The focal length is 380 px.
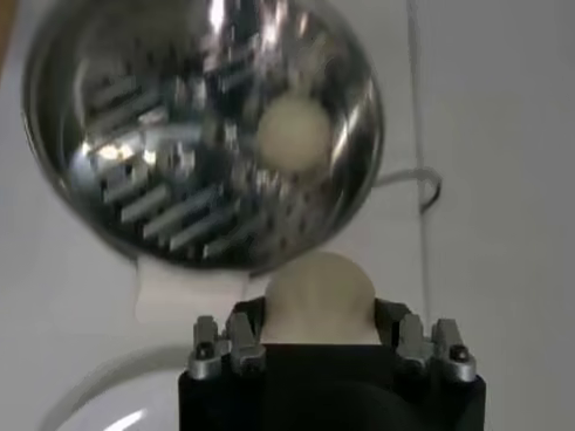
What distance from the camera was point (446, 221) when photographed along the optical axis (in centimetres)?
63.8

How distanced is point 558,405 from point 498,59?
0.653 meters

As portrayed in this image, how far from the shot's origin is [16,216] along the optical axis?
19.23 inches

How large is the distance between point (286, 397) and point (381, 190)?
1.733 feet

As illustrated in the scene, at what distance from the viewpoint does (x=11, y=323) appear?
1.491 ft

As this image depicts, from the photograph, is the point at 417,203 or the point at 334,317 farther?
the point at 417,203

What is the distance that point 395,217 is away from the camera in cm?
61.7

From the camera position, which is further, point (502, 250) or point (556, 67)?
point (556, 67)

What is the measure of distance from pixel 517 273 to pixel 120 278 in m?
0.628

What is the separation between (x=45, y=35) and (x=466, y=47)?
726mm

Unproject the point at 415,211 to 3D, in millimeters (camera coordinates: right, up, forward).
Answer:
(213, 7, 631)

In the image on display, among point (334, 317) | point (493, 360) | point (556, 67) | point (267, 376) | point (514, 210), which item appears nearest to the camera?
point (267, 376)

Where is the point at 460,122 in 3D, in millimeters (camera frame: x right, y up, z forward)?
(324, 174, 704)

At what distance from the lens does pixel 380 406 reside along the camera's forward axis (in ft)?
0.413

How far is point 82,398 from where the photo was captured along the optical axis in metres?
0.450

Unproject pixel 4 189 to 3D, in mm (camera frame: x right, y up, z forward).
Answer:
(-359, 33, 495)

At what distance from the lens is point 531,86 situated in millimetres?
779

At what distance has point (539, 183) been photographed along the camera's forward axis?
713mm

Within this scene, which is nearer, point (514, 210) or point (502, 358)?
point (502, 358)

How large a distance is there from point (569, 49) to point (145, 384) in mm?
1064

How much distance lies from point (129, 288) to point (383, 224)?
381 millimetres

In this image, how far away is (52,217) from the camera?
0.497 metres

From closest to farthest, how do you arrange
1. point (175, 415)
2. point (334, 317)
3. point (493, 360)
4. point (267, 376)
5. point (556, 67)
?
point (267, 376), point (334, 317), point (175, 415), point (493, 360), point (556, 67)
